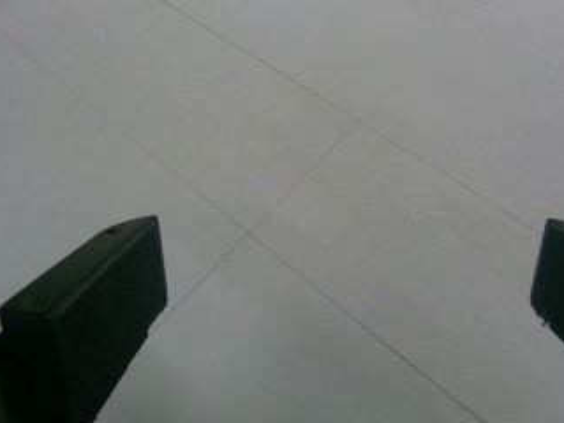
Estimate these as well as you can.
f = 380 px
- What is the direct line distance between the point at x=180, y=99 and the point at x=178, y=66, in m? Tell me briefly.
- The estimated distance from the point at x=178, y=66 to the point at x=180, y=99 is 0.029 metres.
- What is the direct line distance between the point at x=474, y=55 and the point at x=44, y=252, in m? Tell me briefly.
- The estimated distance from the point at x=44, y=252 to the point at x=474, y=55 is 0.278 metres.
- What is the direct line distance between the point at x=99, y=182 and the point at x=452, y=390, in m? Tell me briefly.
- The estimated distance from the point at x=452, y=390 to the point at x=99, y=182 is 0.204 metres.
